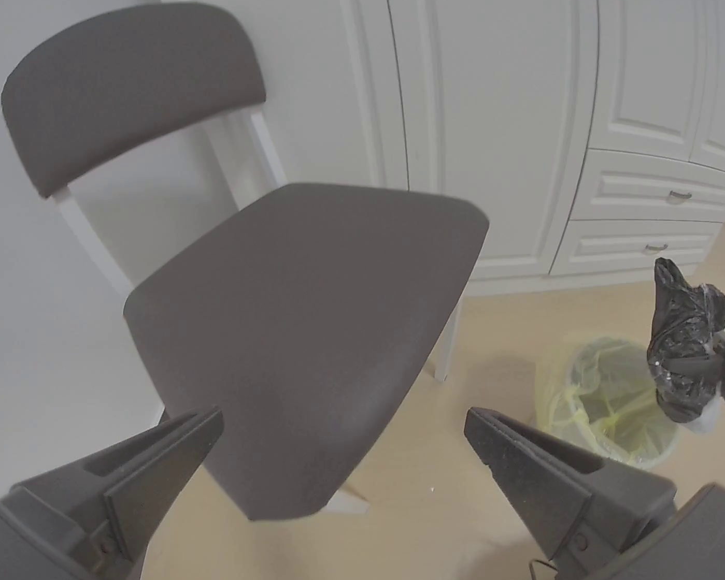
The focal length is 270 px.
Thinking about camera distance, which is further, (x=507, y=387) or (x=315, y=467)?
(x=507, y=387)

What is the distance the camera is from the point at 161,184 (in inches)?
21.70

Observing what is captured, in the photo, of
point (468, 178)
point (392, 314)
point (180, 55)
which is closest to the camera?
point (392, 314)

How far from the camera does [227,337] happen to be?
8.57 inches

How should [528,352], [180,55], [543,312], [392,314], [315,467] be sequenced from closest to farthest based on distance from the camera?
[315,467], [392,314], [180,55], [528,352], [543,312]

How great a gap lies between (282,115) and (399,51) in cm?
24.1

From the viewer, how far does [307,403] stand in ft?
0.550

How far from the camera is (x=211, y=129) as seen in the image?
44.5 cm

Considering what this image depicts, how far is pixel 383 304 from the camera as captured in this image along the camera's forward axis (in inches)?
8.80

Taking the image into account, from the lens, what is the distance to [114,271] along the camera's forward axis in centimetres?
28.1

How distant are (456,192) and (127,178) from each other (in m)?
0.739

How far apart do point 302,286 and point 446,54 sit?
17.90 inches

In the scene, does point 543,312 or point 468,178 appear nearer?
point 468,178

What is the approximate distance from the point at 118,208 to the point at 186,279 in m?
0.378

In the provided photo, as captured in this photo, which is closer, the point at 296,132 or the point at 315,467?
the point at 315,467

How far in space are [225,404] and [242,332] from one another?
6.7 cm

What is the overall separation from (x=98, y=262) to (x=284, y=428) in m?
0.343

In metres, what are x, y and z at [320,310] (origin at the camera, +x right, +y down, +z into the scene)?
(-0.036, 0.018, 0.227)

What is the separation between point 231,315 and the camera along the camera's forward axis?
0.778 ft

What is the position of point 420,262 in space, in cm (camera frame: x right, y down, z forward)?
(5.5, -2.6, 25.6)

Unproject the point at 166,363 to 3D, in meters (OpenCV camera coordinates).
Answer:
(-0.177, 0.069, 0.204)

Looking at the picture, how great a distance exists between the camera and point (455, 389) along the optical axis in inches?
23.35

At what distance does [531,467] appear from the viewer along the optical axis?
0.055m
